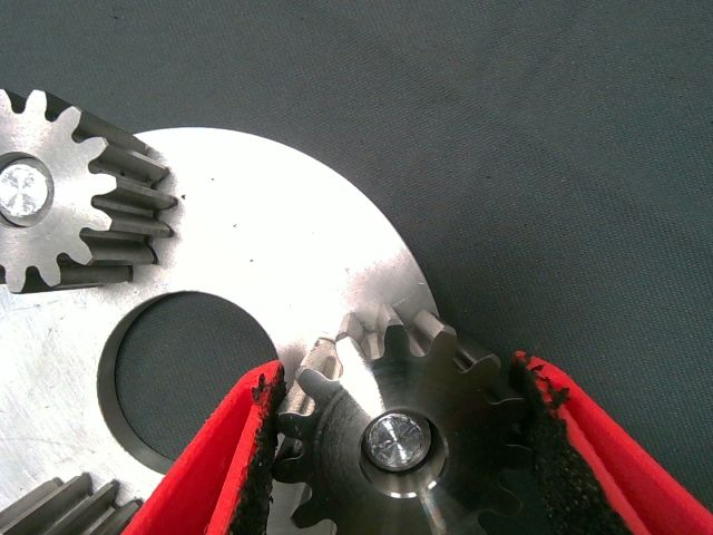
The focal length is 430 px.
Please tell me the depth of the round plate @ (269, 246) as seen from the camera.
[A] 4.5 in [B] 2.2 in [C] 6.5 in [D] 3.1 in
A
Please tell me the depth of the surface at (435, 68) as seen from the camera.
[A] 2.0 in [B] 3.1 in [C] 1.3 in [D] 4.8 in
D
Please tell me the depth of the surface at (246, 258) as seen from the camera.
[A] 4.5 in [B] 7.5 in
A
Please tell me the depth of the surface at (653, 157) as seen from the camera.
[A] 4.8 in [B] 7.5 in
A
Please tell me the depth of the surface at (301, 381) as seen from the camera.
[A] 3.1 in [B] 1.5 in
A
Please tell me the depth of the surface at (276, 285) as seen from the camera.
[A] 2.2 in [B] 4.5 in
B
